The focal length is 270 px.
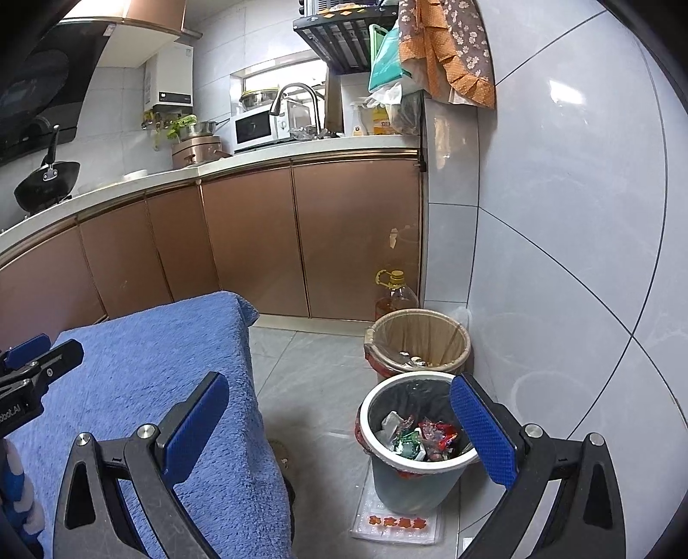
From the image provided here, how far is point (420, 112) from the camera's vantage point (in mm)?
552

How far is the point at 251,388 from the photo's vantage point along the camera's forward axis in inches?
13.51

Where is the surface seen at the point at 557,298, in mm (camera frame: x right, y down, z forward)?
(278, -1, 253)

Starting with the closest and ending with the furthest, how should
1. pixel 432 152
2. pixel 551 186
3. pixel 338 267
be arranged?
pixel 551 186
pixel 432 152
pixel 338 267

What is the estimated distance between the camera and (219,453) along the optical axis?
8.59 inches

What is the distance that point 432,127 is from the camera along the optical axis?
544 millimetres

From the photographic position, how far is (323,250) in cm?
97.6

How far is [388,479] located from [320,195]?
85.7cm

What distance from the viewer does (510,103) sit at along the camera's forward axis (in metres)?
0.29

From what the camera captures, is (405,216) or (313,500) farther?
(405,216)

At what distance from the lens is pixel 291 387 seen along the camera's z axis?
90.5 cm

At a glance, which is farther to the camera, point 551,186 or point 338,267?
point 338,267

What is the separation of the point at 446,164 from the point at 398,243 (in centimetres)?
35.6

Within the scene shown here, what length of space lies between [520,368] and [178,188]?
120.0cm

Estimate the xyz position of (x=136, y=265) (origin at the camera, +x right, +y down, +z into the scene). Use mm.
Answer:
(-693, -114, 709)

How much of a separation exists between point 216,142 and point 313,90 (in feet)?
2.09

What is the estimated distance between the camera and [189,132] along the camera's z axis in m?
1.10

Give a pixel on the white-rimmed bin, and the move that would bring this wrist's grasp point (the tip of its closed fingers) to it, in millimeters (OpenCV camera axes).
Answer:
(430, 464), offset (131, 203, 186)
